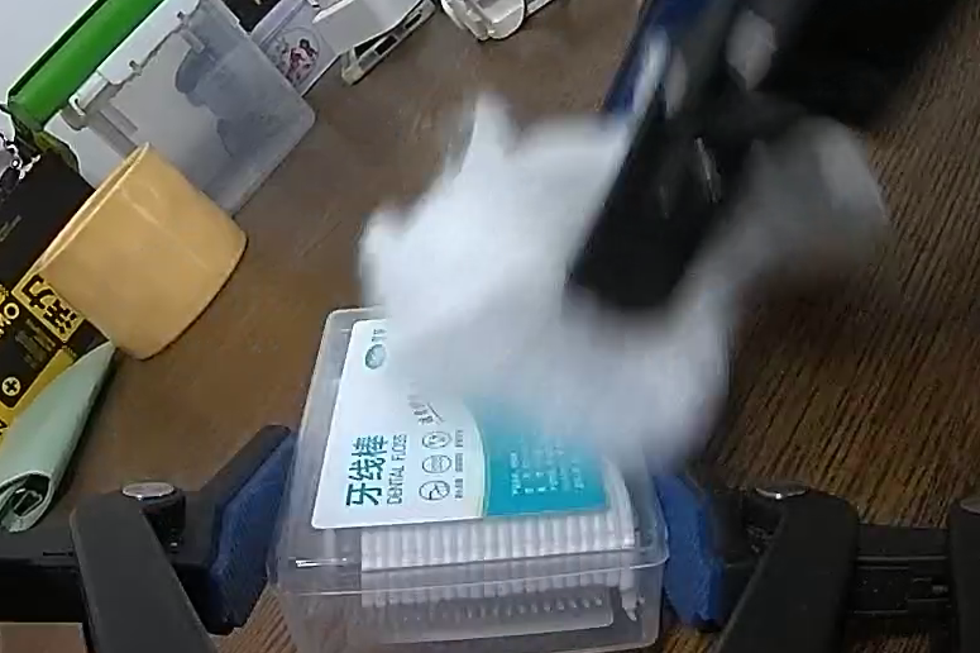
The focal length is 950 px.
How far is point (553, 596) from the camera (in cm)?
12.7
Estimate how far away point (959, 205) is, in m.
0.17
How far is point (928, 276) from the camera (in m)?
0.16
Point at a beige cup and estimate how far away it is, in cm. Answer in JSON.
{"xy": [143, 253], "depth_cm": 45.7}
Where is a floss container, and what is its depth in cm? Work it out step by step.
Pixel: (445, 533)
Edge pixels: (288, 489), (653, 489)
Size in pixels = 653 - 288 = 365 px
Actual size ≈ 5.4 cm
Depth = focal length × actual size / size in pixels = 950 × 5.4 / 365 = 14.1 cm
